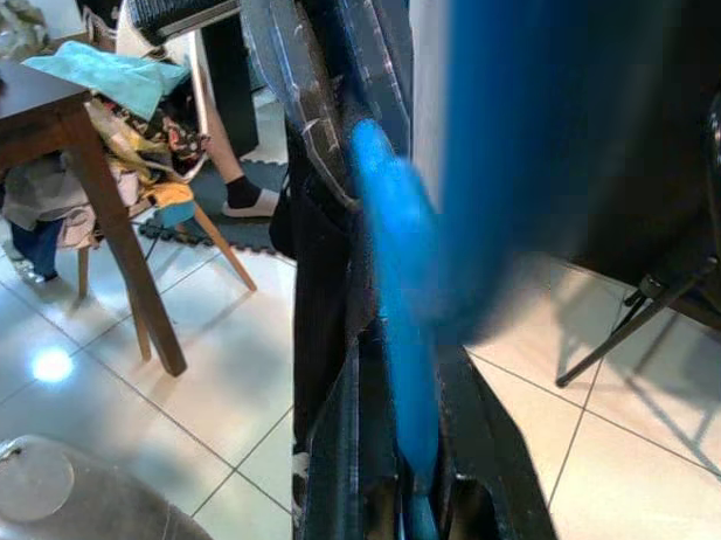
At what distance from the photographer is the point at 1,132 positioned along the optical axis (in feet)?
2.11

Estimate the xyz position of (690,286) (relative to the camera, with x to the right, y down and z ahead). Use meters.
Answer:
(0.593, 0.030, 0.841)

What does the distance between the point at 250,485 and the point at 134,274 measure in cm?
48.6

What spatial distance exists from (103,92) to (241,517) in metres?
0.86

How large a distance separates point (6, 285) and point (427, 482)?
169.9 centimetres

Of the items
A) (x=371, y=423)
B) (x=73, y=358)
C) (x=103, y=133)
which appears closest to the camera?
(x=371, y=423)

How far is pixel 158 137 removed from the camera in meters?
0.93

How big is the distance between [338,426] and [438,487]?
1.7 cm

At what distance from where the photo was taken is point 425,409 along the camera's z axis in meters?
0.07

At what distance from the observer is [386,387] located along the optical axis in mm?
76

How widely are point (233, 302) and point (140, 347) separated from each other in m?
0.29

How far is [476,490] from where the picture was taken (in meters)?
0.07

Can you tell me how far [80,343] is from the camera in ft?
4.12

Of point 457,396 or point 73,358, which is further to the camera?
point 73,358

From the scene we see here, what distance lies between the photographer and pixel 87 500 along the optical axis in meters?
0.30

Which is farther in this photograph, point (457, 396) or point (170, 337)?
point (170, 337)

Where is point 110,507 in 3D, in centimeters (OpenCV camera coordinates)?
(-16.7, 15.8, 31.6)

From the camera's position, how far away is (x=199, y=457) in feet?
3.35

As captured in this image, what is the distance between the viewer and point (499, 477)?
6.6 cm

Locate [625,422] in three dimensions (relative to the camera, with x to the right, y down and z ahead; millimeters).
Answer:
(591, 340, 1048)

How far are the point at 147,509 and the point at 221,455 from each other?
2.403 ft

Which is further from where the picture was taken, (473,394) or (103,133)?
(103,133)

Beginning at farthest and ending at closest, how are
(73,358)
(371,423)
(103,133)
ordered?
(73,358) > (103,133) > (371,423)
